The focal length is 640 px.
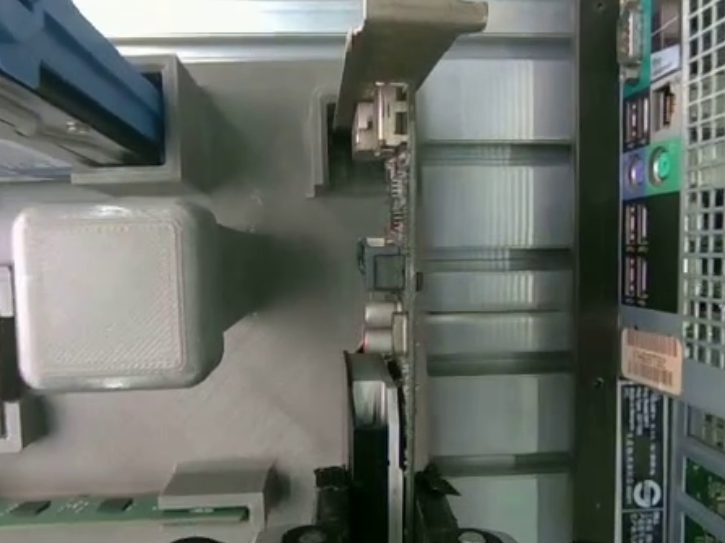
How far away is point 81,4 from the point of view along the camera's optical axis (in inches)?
9.28

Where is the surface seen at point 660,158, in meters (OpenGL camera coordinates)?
(0.094, 0.036, -0.203)

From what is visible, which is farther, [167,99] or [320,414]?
[320,414]

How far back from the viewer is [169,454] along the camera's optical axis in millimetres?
234

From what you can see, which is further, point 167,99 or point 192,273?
point 167,99

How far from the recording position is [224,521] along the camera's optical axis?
21.3 cm

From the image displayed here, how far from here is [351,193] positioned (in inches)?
9.32

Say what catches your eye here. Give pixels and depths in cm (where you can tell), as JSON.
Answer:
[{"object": "silver end bracket", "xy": [404, 10], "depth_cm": 10.9}, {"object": "gpu", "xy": [388, 229]}]

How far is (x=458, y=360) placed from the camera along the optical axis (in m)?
0.246

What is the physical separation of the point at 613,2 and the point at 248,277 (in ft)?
0.531

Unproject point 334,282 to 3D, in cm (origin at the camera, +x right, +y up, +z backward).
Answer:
(-1.0, -0.4, -23.7)

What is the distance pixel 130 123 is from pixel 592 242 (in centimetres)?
15.8

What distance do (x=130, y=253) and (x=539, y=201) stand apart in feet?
0.604

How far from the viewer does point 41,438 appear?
230 mm

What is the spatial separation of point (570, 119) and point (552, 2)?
1.74 inches

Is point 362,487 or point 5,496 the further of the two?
point 5,496

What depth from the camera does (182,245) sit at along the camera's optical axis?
9.5 centimetres

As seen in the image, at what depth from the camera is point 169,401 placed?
0.234 metres
